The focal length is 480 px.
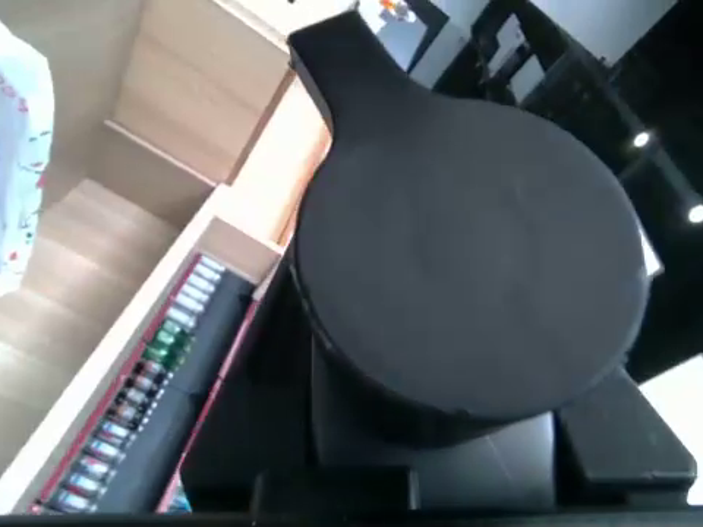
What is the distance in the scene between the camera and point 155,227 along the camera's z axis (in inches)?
39.90

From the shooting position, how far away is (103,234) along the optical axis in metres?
0.92

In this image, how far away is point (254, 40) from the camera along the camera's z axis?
2.646 feet

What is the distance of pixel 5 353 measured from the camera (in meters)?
0.68

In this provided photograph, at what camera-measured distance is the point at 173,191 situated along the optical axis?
38.79 inches

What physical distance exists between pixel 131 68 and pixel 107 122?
123 mm

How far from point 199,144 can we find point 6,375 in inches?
19.81

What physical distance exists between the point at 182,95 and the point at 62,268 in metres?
0.37

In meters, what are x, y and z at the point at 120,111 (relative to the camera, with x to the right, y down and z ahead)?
(-0.437, -0.288, 0.900)

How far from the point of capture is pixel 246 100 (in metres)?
0.87

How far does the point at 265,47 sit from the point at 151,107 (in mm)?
253

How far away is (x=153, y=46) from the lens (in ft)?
2.71

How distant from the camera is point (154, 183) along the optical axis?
980 millimetres

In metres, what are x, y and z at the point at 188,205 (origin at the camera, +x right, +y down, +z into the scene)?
(-0.343, -0.123, 1.003)

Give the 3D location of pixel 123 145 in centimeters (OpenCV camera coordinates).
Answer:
(-44.8, -23.3, 93.6)

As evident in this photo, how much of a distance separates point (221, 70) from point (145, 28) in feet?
0.46

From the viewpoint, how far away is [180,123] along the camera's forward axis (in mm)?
903
